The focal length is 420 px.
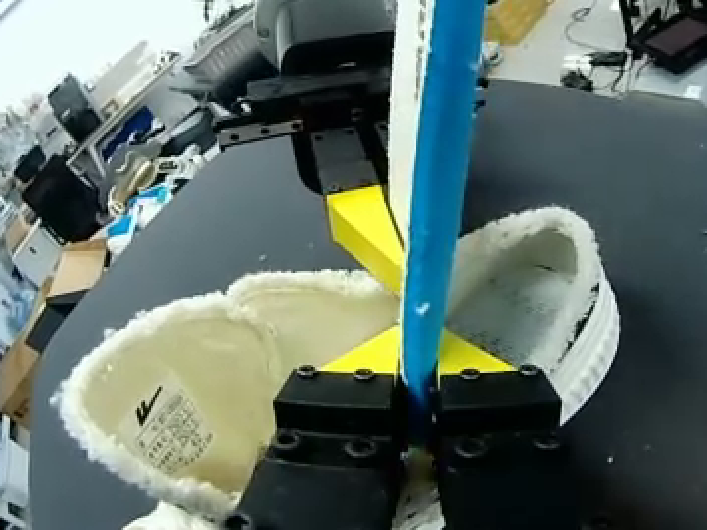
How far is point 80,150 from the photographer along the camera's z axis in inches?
134.93

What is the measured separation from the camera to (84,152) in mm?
3507

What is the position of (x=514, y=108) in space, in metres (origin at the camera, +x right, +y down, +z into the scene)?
(0.121, -0.116, 0.284)

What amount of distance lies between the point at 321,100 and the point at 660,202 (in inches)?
6.97

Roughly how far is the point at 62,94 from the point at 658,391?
4.691m

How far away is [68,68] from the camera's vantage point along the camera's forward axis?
3.328m

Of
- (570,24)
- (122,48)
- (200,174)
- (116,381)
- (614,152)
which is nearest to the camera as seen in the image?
(116,381)

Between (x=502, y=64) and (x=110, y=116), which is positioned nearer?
(x=502, y=64)

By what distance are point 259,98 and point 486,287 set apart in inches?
5.32

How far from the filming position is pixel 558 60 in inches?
61.62

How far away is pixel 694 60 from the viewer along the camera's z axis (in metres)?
0.698

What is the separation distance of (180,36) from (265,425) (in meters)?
4.675

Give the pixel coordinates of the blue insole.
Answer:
(437, 10)

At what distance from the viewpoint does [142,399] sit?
0.374ft

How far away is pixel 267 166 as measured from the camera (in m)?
0.453

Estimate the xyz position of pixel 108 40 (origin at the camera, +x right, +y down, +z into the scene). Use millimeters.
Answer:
(-2686, -2112, 3411)

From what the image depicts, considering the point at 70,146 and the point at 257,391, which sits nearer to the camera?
the point at 257,391

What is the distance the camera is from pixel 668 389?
5.05 inches
